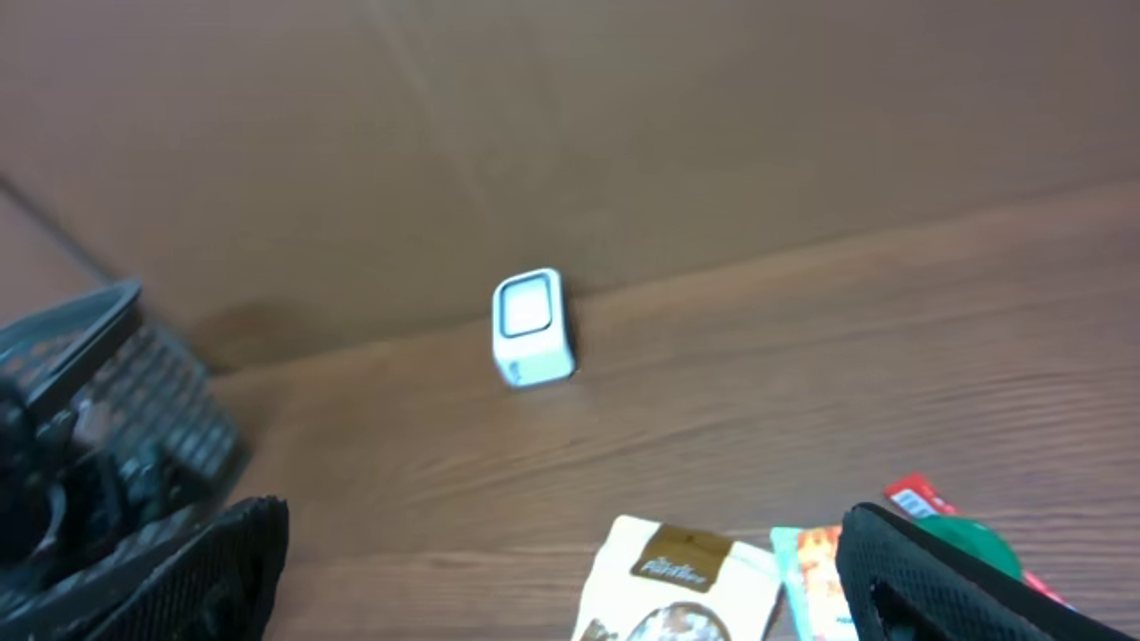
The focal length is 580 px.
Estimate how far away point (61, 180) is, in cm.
82.8
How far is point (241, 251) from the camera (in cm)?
87.2
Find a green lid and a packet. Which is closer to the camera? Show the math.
Green lid: pixel (975, 536), depth ≈ 35.1 cm
Packet: pixel (683, 584), depth ≈ 45.0 cm
Depths: 35.1 < 45.0
Closer to the camera: green lid
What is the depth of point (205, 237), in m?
0.862
